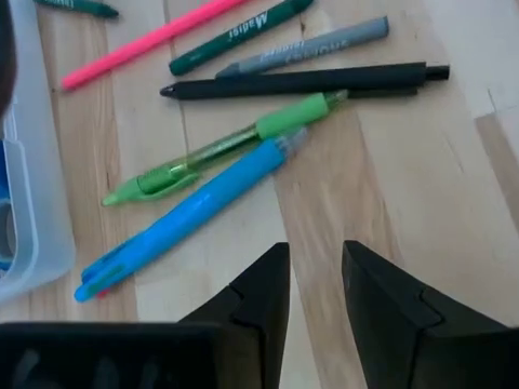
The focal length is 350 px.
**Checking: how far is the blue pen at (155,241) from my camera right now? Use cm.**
17.1 centimeters

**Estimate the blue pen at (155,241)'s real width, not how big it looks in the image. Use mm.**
14 millimeters

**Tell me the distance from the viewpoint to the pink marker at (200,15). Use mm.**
196 millimeters

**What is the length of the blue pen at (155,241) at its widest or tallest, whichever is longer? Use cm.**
14.7 centimeters

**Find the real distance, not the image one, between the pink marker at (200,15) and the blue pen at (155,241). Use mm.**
128 millimeters

